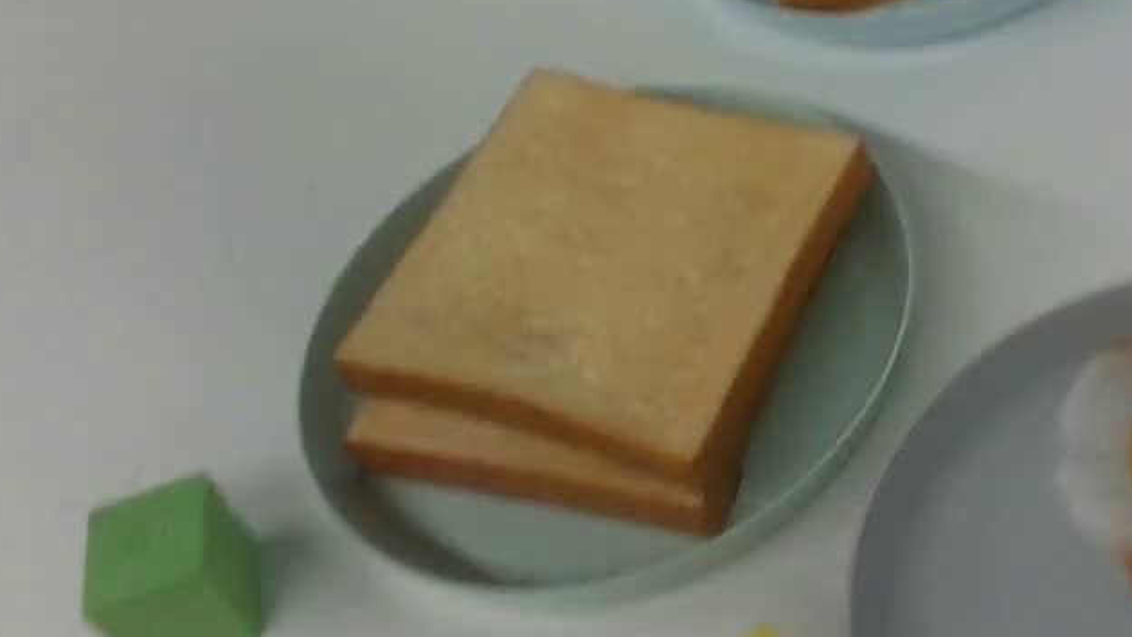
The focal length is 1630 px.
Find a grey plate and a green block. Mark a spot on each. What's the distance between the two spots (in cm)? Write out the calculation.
Grey plate: at (1001, 614), depth ≈ 39.6 cm
Green block: at (168, 542), depth ≈ 43.8 cm
Difference across the image ≈ 21.6 cm
Depth difference = 43.8 − 39.6 = 4.2 cm
Distance = √(difference across the image² + depth difference²) = √(21.6² + 4.2²) = 22.0 cm
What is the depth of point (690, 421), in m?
0.414
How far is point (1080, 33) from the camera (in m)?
0.531
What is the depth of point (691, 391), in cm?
42.2
